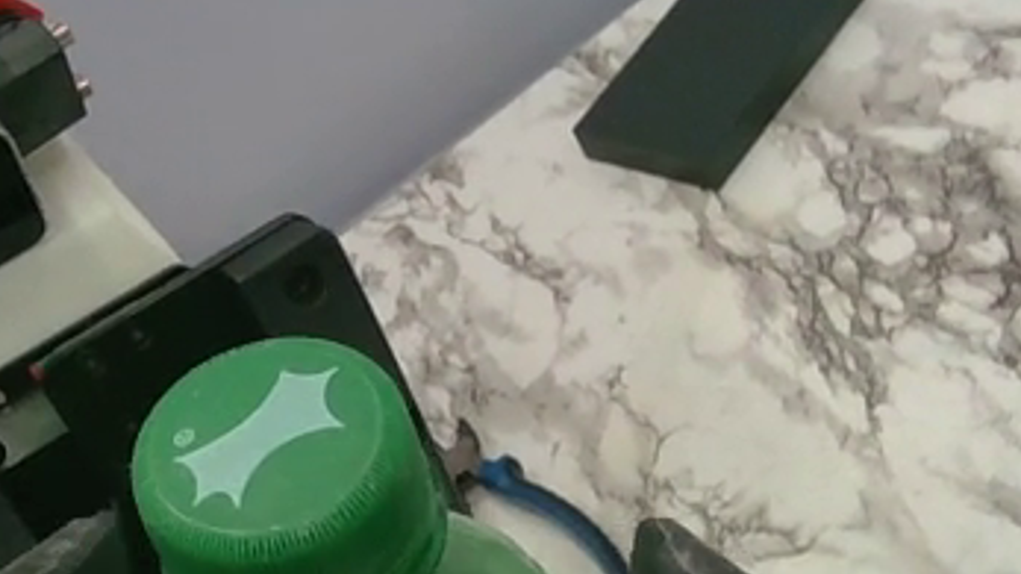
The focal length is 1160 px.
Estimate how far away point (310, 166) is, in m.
0.80
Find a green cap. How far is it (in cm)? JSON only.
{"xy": [280, 469], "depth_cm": 11.4}
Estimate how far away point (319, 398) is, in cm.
11.8
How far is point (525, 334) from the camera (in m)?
0.65
